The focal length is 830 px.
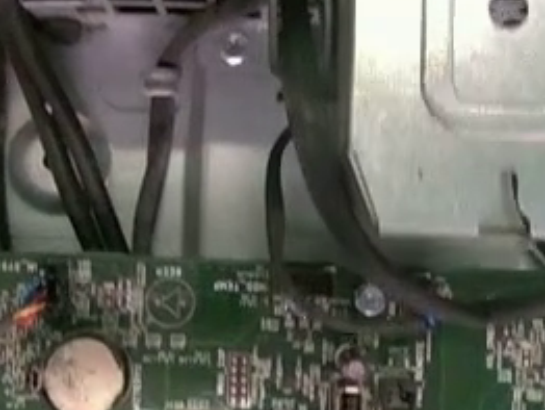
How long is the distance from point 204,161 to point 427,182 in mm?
104

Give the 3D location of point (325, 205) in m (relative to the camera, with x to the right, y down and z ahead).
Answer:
(0.009, 0.000, 0.144)

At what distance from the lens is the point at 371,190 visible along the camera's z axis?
0.420ft

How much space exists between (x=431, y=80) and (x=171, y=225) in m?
0.111

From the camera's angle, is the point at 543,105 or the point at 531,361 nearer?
the point at 543,105

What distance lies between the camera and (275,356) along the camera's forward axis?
0.686 ft

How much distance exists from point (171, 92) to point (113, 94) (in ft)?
0.057

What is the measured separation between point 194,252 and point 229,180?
0.071ft

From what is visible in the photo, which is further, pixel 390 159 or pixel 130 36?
pixel 130 36

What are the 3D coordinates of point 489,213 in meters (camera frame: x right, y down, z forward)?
(0.034, 0.001, 0.129)

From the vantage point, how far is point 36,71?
0.699 ft

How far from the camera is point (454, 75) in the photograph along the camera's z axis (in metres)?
0.128

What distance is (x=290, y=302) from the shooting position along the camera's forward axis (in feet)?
0.686

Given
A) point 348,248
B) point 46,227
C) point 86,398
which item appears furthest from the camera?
point 46,227

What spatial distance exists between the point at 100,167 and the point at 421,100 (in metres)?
0.118

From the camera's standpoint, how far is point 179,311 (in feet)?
0.684

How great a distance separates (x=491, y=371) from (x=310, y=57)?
0.107 meters

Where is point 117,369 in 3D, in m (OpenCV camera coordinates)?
(-0.038, 0.040, 0.201)

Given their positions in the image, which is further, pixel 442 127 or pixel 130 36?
pixel 130 36

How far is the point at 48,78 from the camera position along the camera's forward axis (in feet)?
0.702

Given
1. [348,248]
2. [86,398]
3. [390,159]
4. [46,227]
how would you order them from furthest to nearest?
[46,227] → [86,398] → [348,248] → [390,159]

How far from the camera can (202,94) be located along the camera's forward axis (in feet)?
0.730

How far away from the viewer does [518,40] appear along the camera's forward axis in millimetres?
129
